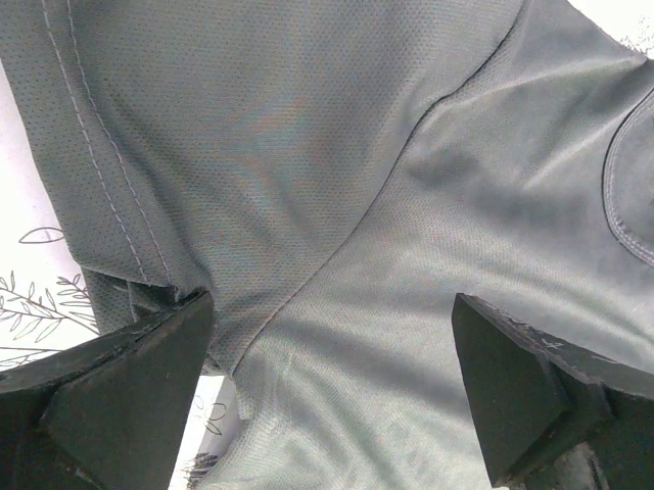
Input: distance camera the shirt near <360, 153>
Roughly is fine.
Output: 157 mm.
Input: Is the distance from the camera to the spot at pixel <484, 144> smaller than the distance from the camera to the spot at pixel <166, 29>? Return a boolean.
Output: False
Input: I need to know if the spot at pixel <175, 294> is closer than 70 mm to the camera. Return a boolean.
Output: False
